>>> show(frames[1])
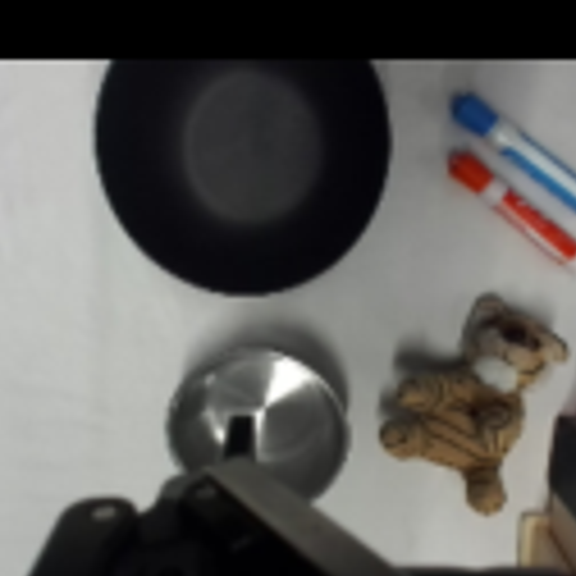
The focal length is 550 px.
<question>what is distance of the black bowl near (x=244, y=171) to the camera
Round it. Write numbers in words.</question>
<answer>forty centimetres</answer>
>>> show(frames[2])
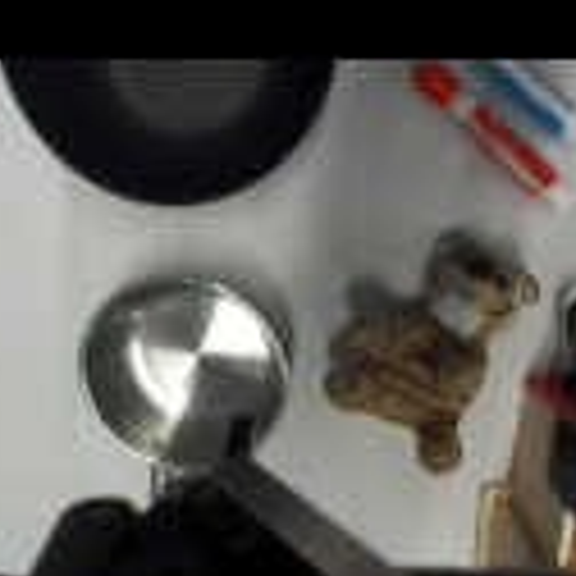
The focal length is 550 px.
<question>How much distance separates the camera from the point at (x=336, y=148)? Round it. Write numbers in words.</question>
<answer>thirty-six centimetres</answer>
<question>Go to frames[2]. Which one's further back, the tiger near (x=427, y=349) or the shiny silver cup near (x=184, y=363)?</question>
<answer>the shiny silver cup</answer>
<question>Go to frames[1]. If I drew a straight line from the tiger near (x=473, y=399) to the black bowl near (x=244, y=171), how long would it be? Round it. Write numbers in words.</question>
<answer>twenty-three centimetres</answer>
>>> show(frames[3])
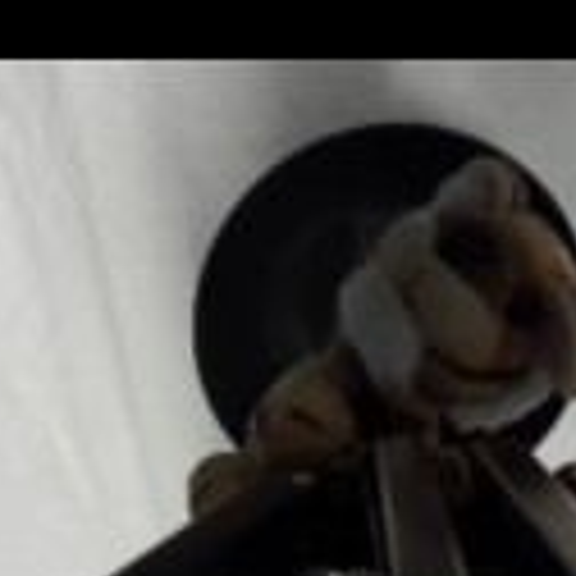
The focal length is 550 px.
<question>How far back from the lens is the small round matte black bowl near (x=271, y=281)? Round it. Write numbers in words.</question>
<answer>twenty-nine centimetres</answer>
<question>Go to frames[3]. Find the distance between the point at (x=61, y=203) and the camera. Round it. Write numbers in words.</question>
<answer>thirty centimetres</answer>
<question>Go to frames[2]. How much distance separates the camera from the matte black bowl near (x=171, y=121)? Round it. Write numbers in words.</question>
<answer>thirty-six centimetres</answer>
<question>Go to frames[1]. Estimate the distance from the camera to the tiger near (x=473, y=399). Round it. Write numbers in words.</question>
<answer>thirty-eight centimetres</answer>
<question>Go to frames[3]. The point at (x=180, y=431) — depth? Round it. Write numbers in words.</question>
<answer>thirty-two centimetres</answer>
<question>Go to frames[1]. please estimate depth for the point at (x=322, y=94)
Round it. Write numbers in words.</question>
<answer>thirty-eight centimetres</answer>
